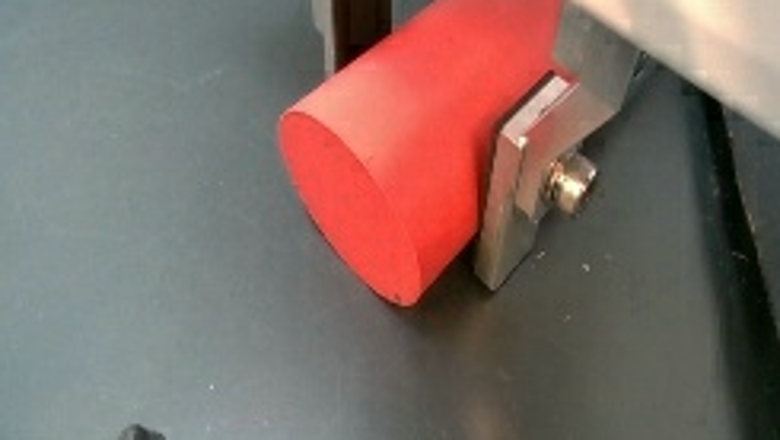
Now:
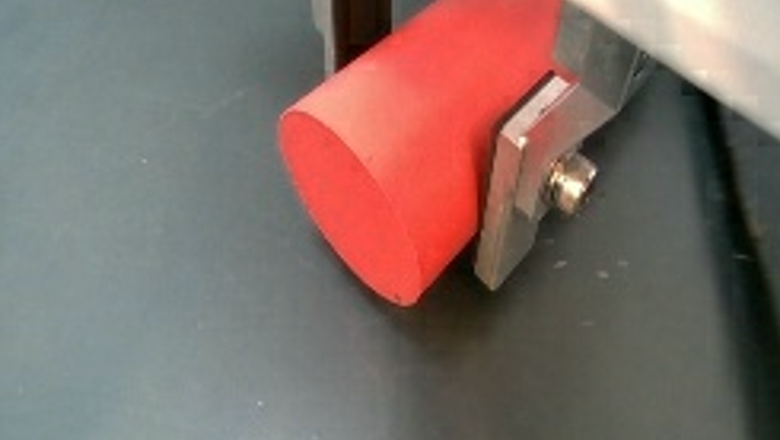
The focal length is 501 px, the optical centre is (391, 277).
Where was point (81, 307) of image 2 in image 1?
[35, 278]
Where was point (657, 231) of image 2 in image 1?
[647, 225]
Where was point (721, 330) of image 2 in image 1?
[711, 331]
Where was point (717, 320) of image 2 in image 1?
[708, 321]
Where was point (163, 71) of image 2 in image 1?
[143, 47]
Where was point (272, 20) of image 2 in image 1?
[257, 0]
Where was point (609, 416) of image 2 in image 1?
[584, 417]
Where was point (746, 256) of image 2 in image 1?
[742, 255]
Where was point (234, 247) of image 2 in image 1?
[198, 224]
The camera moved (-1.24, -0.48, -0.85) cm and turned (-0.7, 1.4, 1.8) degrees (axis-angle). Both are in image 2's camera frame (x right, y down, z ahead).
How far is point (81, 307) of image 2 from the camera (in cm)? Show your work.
Match in image 1: (35, 278)
Lens distortion: small
Corrected for the turn = (35, 278) rotated by (0.7, -1.4, -1.8) degrees = (16, 283)
Parallax in x = 16 - 81 = -65 px
Pixels from centre = 16 - 391 = -375 px
Depth = (focal length × move right - pixels from centre × move ahead) / parallax = (501 × (-1.24) - (-375) × (-0.85)) / (-65) = (-621.24 - 318.75) / (-65) = -939.99 / (-65) = 14.5 cm
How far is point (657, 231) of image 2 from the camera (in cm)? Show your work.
Match in image 1: (647, 225)
Lens distortion: small, but non-square pixels can throw off triangulation
Depth ≈ 15.7 cm
